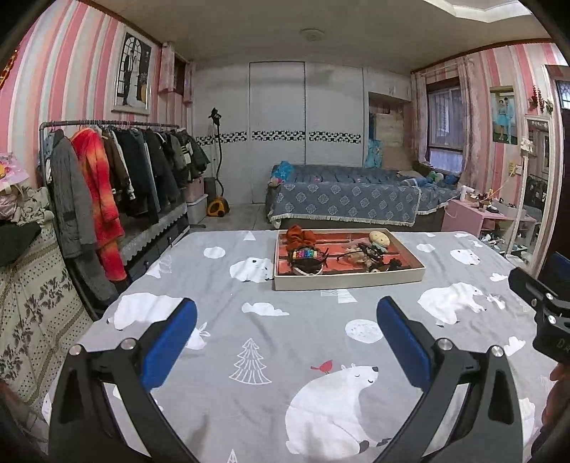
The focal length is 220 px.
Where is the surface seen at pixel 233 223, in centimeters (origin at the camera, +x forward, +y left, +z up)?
(301.1, 73.5, 13.8)

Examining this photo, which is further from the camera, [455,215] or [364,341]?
[455,215]

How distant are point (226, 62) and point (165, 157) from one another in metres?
2.51

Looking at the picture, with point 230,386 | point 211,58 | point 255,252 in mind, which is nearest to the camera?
point 230,386

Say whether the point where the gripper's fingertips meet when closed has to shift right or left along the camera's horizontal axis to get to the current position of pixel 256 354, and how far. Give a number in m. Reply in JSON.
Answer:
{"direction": "left", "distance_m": 0.042}

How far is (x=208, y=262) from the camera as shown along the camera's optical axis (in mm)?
518

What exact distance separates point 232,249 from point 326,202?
4.270 ft

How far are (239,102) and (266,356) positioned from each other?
383.2 centimetres

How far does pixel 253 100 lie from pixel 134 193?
2.73 meters

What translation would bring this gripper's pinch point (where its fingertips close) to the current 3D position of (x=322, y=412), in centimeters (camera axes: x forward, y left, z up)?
(5.9, -4.3, -17.4)

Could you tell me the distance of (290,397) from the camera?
0.21 meters

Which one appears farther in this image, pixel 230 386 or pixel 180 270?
pixel 180 270

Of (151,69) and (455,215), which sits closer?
(455,215)

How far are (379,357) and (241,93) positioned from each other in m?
3.93

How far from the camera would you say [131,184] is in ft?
4.17

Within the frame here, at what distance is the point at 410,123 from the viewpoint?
3187mm

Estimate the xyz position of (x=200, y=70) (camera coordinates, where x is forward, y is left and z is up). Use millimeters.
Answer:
(2868, 1503, 2883)

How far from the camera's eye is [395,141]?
3492 millimetres

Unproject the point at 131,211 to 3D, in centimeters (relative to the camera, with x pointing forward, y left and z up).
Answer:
(151.7, 130.3, 19.2)

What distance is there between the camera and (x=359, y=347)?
284 millimetres

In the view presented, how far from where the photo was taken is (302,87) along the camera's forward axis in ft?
10.15

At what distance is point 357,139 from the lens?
3443 mm

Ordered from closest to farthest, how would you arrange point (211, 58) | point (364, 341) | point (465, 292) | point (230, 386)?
point (230, 386) → point (364, 341) → point (465, 292) → point (211, 58)

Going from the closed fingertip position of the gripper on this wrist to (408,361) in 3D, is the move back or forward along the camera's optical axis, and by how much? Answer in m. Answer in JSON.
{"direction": "back", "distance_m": 0.063}

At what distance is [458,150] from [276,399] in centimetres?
361.3

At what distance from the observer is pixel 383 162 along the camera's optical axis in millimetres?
3546

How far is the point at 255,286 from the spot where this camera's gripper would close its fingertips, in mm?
323
